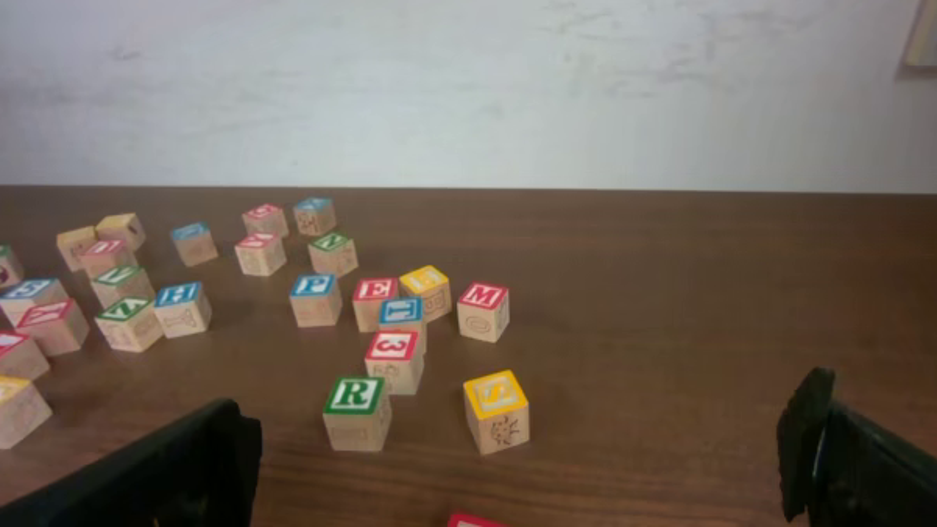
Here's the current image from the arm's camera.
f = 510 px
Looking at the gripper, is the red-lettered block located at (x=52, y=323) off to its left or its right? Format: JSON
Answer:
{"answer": "left"}
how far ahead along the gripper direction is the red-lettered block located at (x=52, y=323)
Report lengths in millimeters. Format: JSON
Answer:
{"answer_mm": 247}
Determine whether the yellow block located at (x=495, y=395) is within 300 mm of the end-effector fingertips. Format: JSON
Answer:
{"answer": true}
